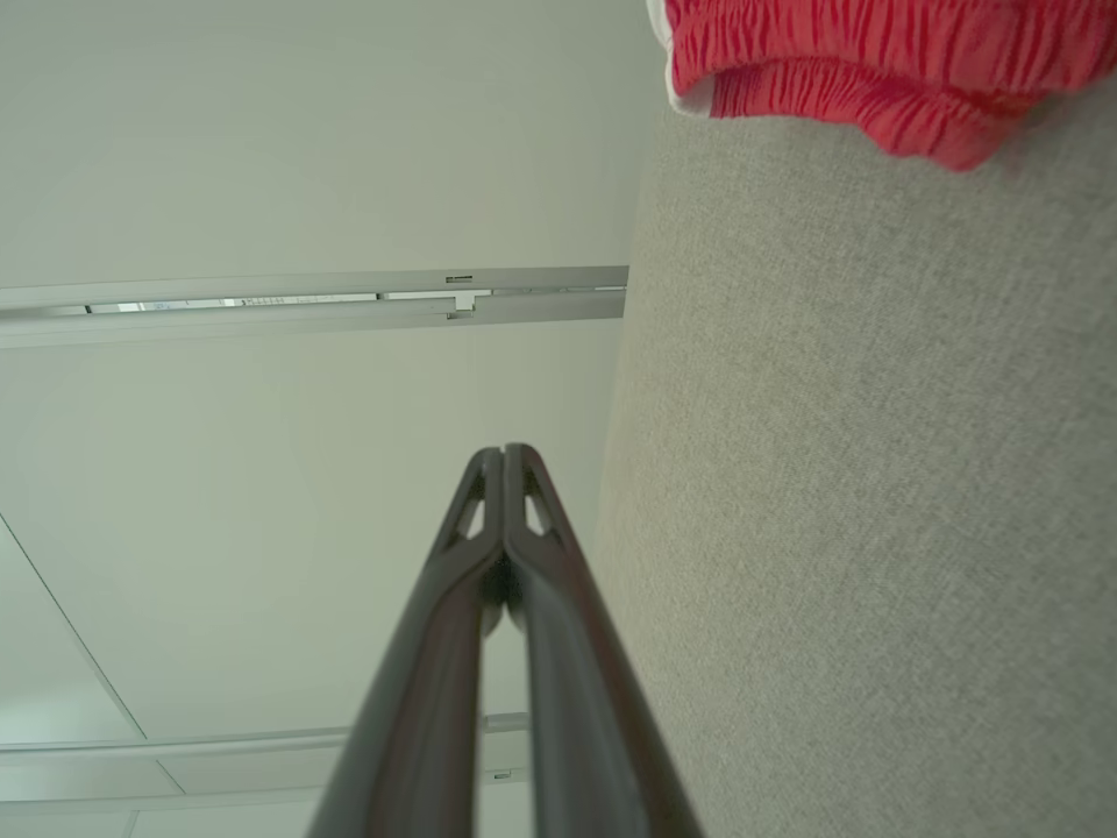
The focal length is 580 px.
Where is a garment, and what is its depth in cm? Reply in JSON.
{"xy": [882, 59], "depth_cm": 11.2}
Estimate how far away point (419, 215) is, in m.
0.70
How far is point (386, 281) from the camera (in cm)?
73.3
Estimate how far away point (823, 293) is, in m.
0.19
